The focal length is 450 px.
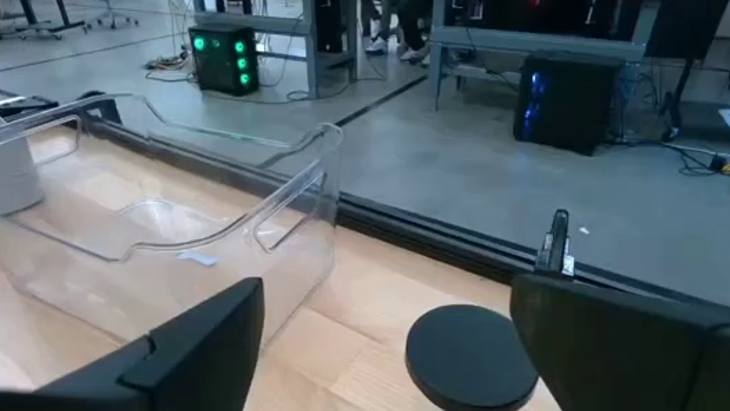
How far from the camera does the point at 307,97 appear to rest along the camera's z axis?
11.510 feet

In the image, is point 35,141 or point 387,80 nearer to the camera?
point 35,141

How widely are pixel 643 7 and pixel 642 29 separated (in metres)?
0.107

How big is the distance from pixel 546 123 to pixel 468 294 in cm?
254.0

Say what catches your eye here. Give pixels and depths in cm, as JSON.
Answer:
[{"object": "small sand timer", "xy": [470, 388], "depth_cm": 14.4}]

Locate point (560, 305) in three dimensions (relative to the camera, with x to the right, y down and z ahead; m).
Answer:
(0.038, 0.019, 0.087)

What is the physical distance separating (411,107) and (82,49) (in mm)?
3714

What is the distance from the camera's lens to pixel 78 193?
18.36 inches

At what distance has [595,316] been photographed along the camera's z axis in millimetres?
78

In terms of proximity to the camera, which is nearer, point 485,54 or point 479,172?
point 479,172

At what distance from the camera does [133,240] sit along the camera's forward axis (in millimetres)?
392

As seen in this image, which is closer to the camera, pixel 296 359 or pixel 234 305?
pixel 234 305

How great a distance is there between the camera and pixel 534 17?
9.120 ft

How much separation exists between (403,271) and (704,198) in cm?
236.7

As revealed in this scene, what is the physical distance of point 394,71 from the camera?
13.517ft

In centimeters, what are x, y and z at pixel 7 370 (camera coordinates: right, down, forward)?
(-22.4, 10.3, 26.9)

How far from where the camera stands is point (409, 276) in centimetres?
34.8

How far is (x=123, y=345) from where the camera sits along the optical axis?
28.7cm
